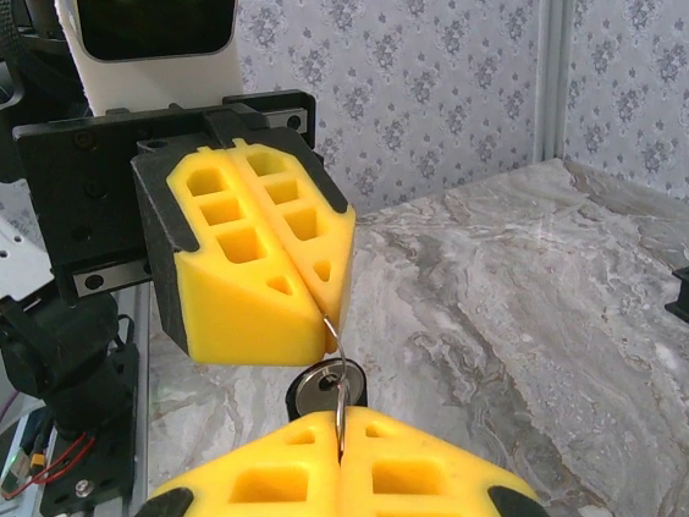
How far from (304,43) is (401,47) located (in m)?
0.152

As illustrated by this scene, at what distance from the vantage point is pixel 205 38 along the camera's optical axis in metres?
0.136

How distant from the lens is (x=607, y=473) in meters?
0.337

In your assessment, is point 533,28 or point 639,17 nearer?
point 639,17

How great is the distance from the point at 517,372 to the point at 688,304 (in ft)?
0.581

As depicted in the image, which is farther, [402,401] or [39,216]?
[402,401]

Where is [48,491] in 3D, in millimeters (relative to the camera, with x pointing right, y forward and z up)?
(-242, 381, -190)

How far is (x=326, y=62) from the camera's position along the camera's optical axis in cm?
69.5

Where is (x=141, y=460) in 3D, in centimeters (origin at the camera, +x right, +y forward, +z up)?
(-17.6, 40.6, -17.4)

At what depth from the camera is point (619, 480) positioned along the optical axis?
0.331m

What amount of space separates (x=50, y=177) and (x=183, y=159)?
4.0cm

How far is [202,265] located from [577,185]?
2.452ft

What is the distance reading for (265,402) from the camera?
0.443 meters

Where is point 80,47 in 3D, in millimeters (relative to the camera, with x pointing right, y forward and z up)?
(-75, 131, 60)

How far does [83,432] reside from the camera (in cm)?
42.0

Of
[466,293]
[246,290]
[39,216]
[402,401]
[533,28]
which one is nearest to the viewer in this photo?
[246,290]

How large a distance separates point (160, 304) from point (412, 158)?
0.711 meters

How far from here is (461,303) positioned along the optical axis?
52.8cm

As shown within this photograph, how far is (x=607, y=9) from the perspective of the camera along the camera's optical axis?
70.2 centimetres

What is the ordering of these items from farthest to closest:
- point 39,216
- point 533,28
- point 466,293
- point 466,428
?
point 533,28
point 466,293
point 466,428
point 39,216

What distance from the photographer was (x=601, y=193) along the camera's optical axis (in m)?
0.700

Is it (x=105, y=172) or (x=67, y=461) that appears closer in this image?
(x=105, y=172)

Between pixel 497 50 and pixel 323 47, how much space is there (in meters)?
0.300
